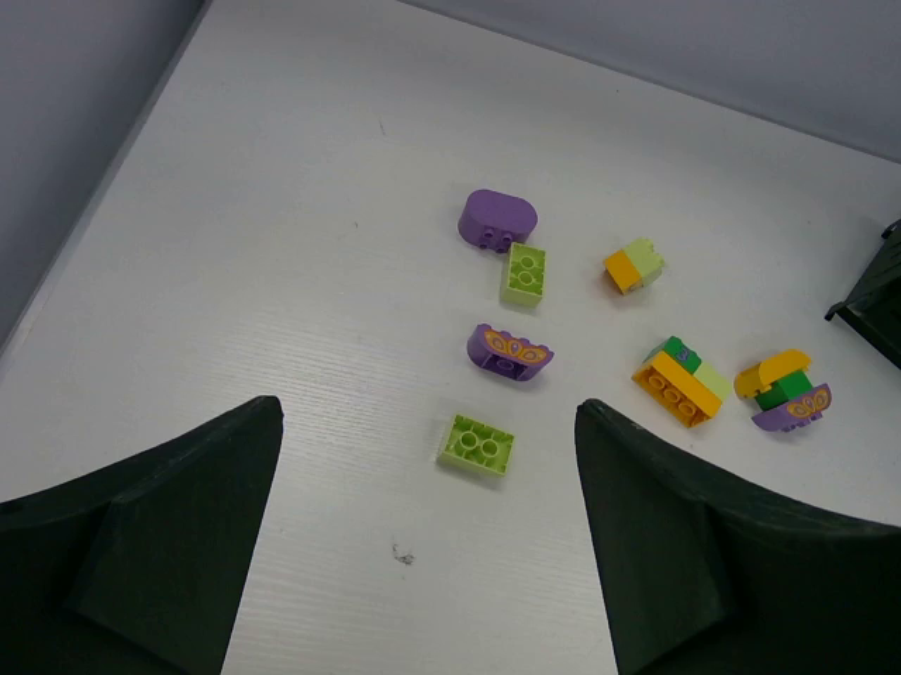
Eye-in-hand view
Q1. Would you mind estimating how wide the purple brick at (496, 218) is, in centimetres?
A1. 5.8 cm wide.

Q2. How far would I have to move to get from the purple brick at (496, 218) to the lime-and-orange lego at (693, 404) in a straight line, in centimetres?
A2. ~21.8 cm

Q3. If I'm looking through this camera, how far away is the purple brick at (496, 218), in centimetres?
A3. Maybe 45.9 cm.

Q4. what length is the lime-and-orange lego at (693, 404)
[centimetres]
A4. close to 6.5 cm

